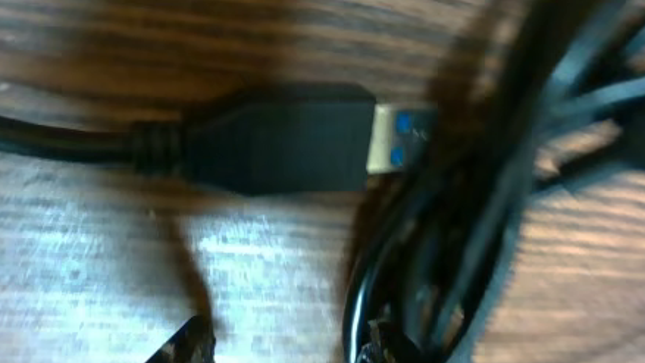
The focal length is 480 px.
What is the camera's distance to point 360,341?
0.327 feet

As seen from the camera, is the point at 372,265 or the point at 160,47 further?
the point at 372,265

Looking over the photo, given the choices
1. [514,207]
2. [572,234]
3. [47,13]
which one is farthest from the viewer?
[572,234]

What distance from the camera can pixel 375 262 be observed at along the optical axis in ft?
0.30

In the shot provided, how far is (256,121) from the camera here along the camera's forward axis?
7.1 cm

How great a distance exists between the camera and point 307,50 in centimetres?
7.3

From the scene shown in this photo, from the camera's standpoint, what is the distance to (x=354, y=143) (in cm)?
7.7

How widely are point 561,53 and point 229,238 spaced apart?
0.209 ft

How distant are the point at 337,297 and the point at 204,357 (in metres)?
0.03

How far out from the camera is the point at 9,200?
7.5 centimetres

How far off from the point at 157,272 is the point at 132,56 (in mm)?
41

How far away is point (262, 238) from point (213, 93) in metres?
0.03

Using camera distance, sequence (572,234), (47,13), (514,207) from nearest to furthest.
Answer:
1. (47,13)
2. (514,207)
3. (572,234)

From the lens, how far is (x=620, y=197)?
102 millimetres

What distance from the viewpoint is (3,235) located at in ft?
0.26

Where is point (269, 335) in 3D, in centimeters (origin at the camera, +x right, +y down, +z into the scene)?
(-1.1, 3.3, 10.2)

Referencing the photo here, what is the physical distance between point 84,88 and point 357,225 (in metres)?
0.05

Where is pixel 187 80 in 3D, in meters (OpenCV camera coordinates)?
(-0.021, -0.015, 0.072)

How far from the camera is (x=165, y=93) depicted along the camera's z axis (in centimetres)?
7.2

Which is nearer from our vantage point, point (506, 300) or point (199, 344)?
point (199, 344)

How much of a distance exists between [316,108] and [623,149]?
53mm

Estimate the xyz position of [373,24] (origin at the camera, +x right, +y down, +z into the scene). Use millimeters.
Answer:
(8, -24, 73)

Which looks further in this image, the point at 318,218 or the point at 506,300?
the point at 506,300
